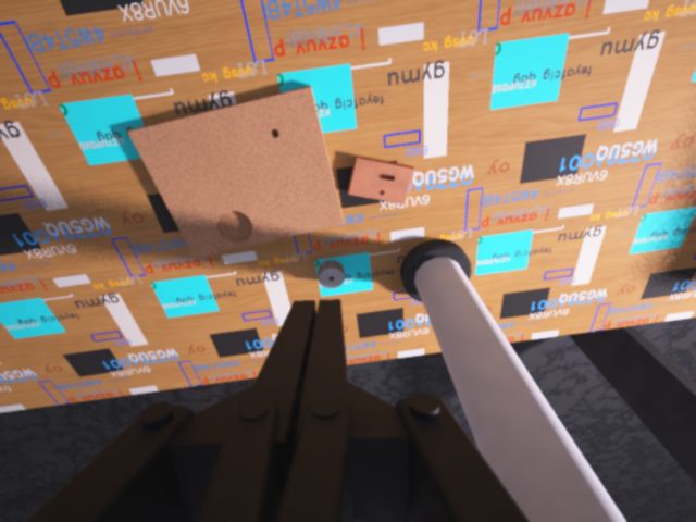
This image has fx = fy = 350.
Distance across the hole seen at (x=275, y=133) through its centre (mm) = 8
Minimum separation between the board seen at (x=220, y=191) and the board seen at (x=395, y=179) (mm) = 12
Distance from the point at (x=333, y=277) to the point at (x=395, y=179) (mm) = 144
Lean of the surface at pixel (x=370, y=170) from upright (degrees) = 90
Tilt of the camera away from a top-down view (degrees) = 32
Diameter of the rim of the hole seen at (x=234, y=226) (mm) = 40
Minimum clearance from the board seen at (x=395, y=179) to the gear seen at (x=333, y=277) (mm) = 93
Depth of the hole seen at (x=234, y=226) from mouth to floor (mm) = 8
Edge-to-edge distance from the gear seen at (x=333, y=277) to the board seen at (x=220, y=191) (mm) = 48
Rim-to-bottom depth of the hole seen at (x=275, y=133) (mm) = 7
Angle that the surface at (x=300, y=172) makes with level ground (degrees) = 0
